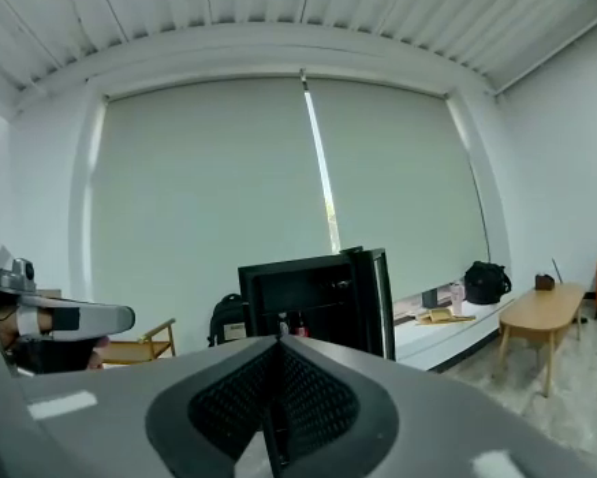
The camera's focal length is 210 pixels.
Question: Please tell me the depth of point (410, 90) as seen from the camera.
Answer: 1.76 m

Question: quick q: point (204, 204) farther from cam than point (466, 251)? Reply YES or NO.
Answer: NO

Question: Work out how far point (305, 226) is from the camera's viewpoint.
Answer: 1.38 m

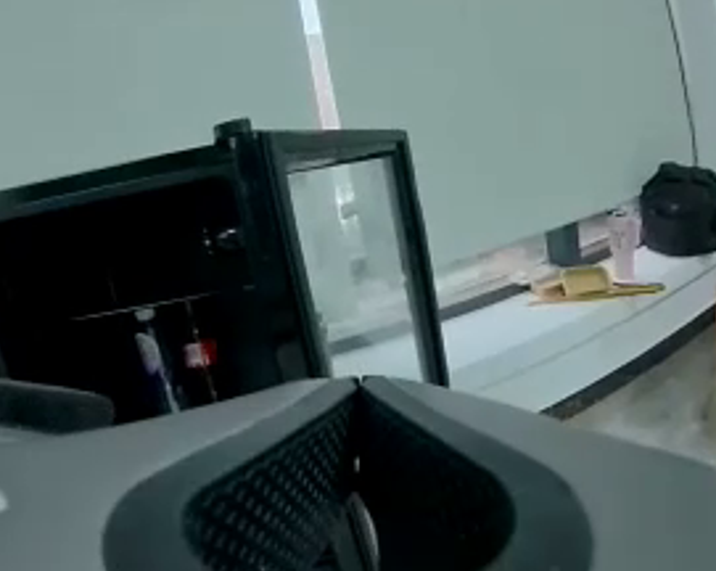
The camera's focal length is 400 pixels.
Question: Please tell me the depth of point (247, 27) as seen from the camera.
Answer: 0.95 m

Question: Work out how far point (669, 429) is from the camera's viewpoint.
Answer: 1.11 m

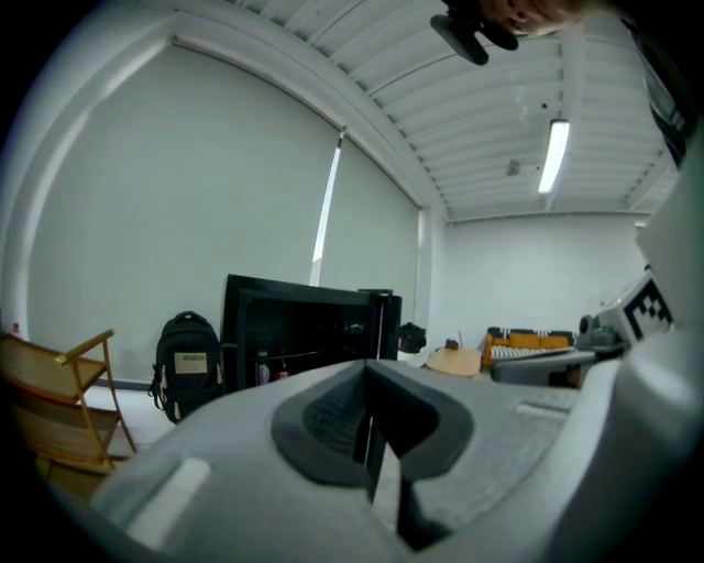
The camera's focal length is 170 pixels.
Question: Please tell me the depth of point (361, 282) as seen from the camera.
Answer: 1.50 m

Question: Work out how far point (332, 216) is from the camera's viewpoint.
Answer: 1.25 m

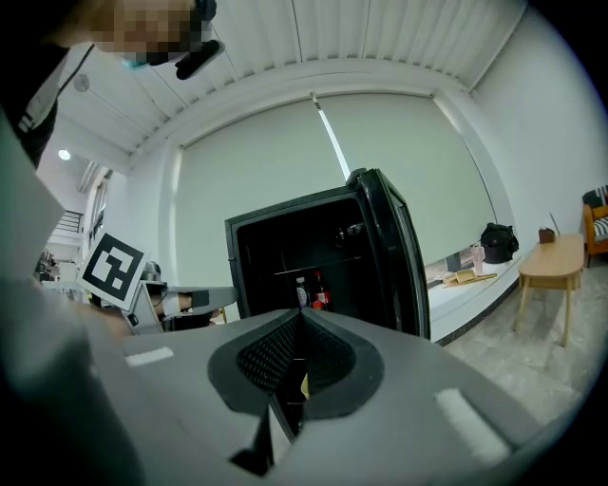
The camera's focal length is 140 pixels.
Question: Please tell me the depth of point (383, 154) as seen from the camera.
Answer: 1.06 m

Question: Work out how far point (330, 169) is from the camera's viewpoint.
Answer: 1.10 m

